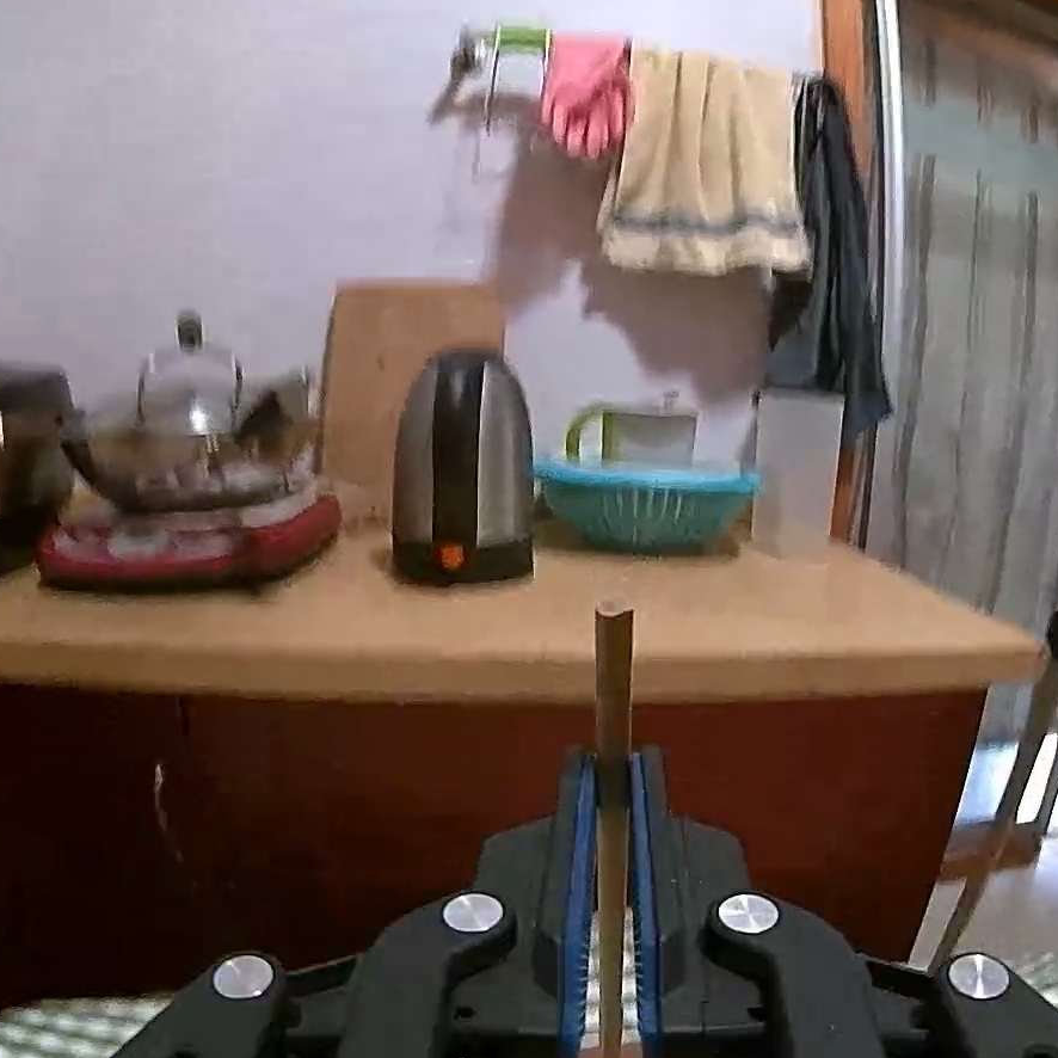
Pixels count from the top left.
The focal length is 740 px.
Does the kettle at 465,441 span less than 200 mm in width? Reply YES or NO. YES
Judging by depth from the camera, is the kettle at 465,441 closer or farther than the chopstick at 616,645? Farther
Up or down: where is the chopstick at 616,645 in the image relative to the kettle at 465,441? Down
